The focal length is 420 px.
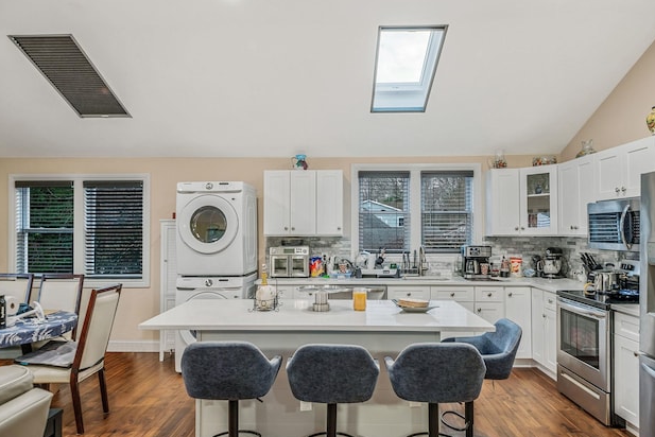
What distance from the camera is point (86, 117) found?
4577mm

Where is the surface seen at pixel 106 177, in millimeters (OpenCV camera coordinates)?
(-2731, -505, 5208)

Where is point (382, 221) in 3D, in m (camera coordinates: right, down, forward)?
(0.69, 0.03, 5.21)

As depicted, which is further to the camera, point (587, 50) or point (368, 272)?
point (368, 272)

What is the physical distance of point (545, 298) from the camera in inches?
162

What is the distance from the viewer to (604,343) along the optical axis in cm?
306

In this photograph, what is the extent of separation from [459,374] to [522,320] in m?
2.70

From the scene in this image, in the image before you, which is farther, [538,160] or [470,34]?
[538,160]

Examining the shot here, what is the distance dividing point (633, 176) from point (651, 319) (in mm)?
1436

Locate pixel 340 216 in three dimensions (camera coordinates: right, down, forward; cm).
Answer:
(14, -2, 474)

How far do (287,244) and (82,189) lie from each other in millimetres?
2642

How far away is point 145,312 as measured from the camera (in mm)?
5164

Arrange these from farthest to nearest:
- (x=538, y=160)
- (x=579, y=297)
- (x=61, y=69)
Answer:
1. (x=538, y=160)
2. (x=61, y=69)
3. (x=579, y=297)

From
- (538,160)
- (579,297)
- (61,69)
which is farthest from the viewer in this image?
(538,160)

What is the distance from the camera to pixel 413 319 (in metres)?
2.50

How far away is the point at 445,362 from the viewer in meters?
2.04

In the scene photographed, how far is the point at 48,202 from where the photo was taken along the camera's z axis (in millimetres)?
5300

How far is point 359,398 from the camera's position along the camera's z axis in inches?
82.4

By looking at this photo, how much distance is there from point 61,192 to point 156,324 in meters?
3.87

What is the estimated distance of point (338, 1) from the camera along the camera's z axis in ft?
10.8

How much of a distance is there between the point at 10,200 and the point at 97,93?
2.14 metres

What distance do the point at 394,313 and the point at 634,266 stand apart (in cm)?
244

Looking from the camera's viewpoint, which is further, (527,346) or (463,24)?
(527,346)
